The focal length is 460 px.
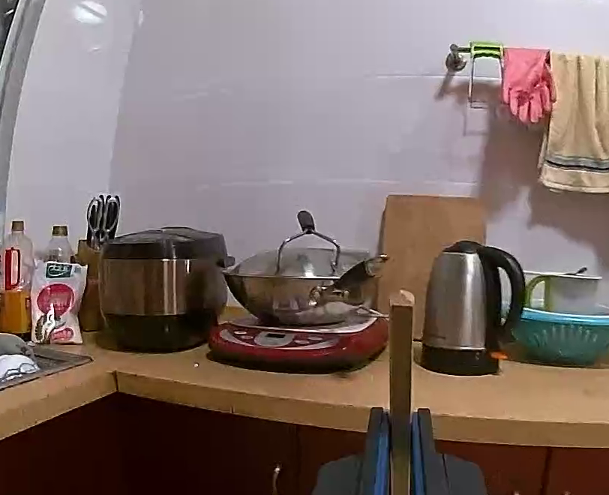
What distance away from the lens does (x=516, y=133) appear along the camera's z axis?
106.1 centimetres

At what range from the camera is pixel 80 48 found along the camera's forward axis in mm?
1292

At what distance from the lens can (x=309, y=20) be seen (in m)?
1.272

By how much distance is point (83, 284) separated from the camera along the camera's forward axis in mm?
1004

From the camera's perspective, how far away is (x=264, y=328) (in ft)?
2.781

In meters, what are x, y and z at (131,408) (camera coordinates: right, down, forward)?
(-0.320, 0.271, 0.752)

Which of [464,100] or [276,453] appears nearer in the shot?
[276,453]

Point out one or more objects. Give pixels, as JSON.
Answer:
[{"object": "chopstick", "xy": [400, 471]}]

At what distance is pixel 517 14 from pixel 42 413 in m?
1.386

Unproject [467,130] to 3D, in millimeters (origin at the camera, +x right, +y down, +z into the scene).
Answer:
(403, -310, 1107)

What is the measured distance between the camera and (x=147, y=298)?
879 mm

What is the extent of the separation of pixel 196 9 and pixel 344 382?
52.71 inches

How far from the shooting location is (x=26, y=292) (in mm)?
944

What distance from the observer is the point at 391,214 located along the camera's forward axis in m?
1.139

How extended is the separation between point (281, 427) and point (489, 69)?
97.6 centimetres

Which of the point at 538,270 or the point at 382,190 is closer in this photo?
the point at 538,270

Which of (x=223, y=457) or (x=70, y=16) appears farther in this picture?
(x=70, y=16)

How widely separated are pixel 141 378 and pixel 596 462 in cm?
72.2
